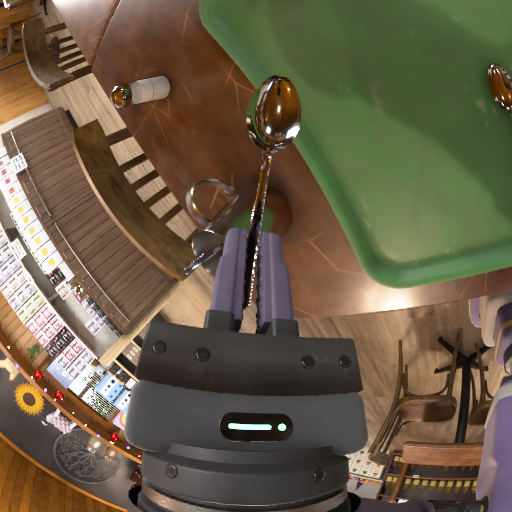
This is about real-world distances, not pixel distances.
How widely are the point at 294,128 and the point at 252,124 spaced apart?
0.022m

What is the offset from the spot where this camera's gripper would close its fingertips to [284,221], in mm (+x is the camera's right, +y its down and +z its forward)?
(36, -34, 150)

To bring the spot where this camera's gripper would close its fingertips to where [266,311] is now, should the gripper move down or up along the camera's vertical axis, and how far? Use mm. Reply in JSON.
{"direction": "down", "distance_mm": 29}

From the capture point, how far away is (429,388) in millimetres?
1448

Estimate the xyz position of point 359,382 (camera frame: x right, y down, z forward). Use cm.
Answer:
(3.3, 4.0, 6.1)

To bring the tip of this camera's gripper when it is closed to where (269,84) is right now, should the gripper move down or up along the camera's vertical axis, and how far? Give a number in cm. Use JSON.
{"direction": "up", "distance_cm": 8.5}

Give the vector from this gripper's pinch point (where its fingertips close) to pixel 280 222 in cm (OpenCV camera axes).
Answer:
(3.1, -3.2, 14.3)

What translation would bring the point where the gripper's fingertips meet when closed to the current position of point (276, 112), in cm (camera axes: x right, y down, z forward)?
(1.3, -7.1, -1.8)

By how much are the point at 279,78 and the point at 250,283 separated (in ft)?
0.394

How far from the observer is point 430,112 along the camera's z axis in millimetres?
141

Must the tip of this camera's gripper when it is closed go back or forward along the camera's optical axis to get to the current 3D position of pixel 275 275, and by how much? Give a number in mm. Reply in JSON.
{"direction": "back", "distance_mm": 28}

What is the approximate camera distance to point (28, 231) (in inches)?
50.81

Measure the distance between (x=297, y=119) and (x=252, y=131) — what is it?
2.5 cm

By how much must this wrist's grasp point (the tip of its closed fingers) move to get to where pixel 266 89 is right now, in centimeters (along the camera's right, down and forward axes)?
(0.7, -8.2, -2.6)

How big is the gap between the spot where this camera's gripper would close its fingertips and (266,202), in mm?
145

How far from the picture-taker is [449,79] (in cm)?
11.1

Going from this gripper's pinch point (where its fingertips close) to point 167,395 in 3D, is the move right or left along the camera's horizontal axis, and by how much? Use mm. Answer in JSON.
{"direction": "left", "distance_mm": 21}

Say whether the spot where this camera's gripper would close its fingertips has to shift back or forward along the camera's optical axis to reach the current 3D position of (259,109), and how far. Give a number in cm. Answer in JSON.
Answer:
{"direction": "back", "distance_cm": 2.0}

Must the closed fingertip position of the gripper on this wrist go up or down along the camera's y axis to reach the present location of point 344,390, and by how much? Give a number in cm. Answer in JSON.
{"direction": "down", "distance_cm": 4.9}

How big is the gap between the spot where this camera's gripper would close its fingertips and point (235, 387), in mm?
86
